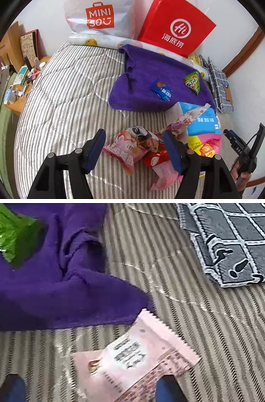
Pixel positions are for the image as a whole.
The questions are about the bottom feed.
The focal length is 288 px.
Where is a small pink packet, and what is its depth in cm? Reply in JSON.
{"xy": [133, 366], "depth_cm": 18.1}
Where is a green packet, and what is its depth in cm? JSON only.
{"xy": [2, 228], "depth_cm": 25.8}
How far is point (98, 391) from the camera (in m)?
0.18
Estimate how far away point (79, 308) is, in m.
0.21
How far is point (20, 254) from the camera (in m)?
0.27
